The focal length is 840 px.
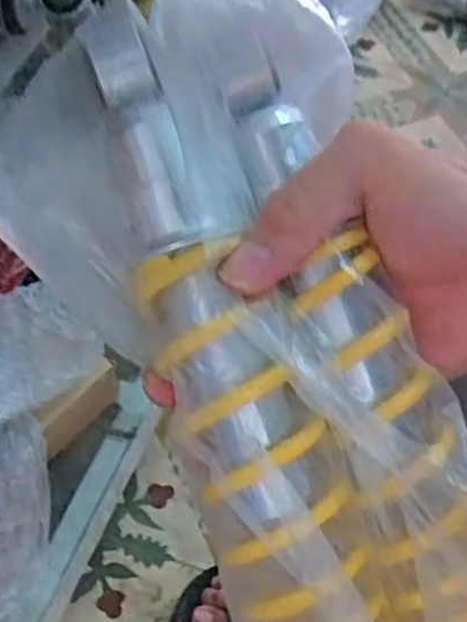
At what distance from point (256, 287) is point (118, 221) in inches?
2.24

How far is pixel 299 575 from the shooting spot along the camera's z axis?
0.27 metres

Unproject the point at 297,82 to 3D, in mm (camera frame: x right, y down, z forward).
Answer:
(22, -77, 297)

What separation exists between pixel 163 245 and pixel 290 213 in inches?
1.65

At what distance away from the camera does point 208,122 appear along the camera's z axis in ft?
0.92

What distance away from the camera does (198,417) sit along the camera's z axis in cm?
27.7

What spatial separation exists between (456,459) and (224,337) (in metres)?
0.10

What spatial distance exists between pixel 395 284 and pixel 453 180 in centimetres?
4.1

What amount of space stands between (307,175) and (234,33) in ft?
0.16

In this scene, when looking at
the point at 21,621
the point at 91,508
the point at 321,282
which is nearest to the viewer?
the point at 321,282

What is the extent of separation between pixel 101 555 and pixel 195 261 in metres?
0.60

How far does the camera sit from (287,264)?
0.27 metres

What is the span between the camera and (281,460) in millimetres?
271

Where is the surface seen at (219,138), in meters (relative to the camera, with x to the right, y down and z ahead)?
(-0.004, -0.056, 0.283)

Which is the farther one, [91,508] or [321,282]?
[91,508]

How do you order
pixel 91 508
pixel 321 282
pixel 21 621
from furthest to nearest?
pixel 91 508, pixel 21 621, pixel 321 282

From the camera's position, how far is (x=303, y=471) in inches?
10.79

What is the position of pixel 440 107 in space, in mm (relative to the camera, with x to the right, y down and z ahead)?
(284, -275, 1175)

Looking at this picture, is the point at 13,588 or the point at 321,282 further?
the point at 13,588

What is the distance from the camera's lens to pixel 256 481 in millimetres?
270

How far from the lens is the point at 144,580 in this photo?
2.608ft

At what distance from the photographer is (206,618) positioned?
747mm

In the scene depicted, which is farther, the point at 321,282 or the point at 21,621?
the point at 21,621
